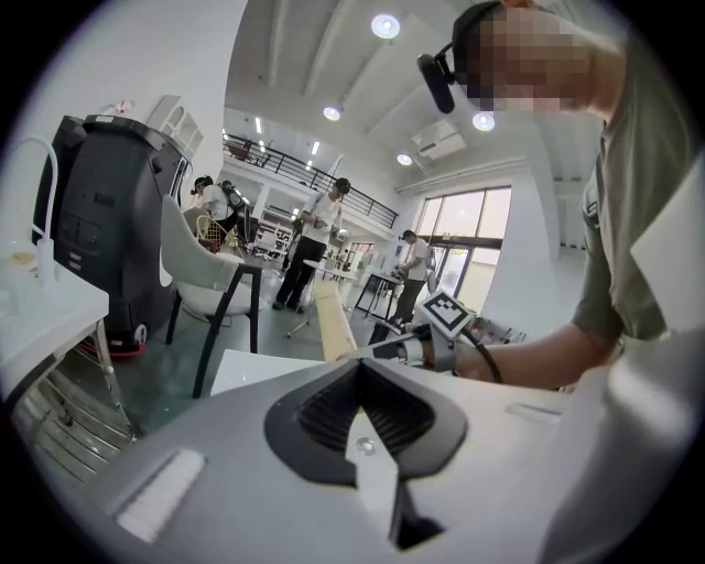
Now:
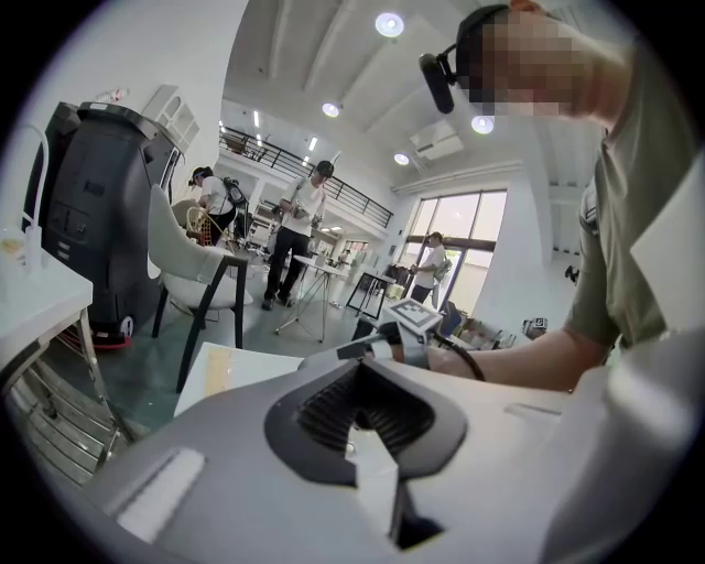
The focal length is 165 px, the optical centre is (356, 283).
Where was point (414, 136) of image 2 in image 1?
[416, 136]
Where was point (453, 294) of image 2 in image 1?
[461, 293]
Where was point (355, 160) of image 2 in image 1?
[358, 162]
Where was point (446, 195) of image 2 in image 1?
[451, 194]
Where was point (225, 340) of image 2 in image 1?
[240, 346]
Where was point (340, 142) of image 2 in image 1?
[343, 145]
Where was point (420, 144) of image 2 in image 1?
[422, 144]
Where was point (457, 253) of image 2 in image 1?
[464, 252]
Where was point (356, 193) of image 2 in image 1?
[360, 195]
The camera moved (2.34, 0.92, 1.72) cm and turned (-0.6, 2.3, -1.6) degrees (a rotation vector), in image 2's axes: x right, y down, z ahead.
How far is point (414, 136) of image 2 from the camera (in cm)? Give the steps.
In image 1: (416, 136)
Lens distortion: too large to triangulate
Depth ~ 374.4 cm
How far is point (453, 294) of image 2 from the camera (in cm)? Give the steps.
In image 1: (461, 293)
Lens distortion: too large to triangulate
Depth ~ 400.3 cm
